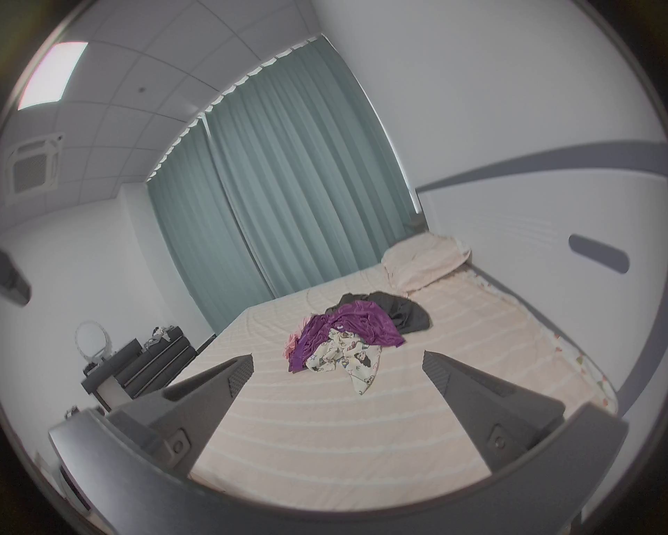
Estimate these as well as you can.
[INFO] closest to lens, the point at column 413, row 340 or the point at column 382, row 138: The point at column 413, row 340.
[INFO] the point at column 362, row 300 depth estimate: 2.8 ft.
[INFO] distance from camera to the point at column 376, row 193: 5.3 ft.
[INFO] estimated 3D distance, the point at column 301, row 299 to the point at column 376, row 193: 3.9 ft.
[INFO] Euclidean the point at column 382, row 138–the point at column 171, row 307: 11.4 ft.
